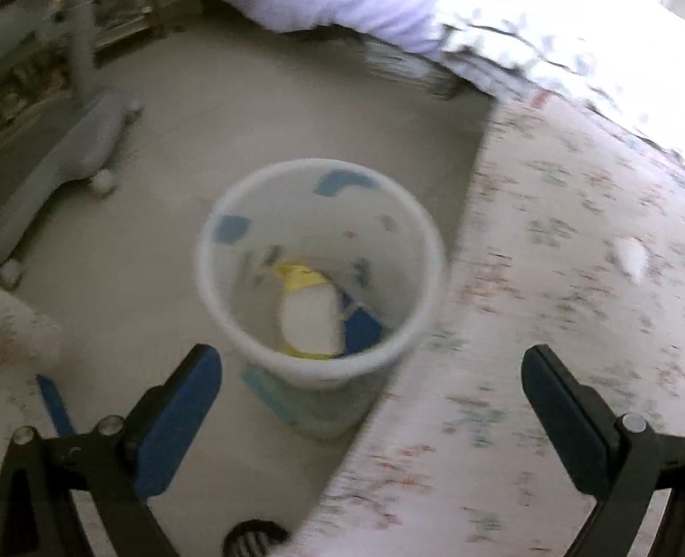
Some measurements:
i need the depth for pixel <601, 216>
11.3 inches

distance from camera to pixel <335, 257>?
15.6 inches

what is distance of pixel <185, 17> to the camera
46.5 inches

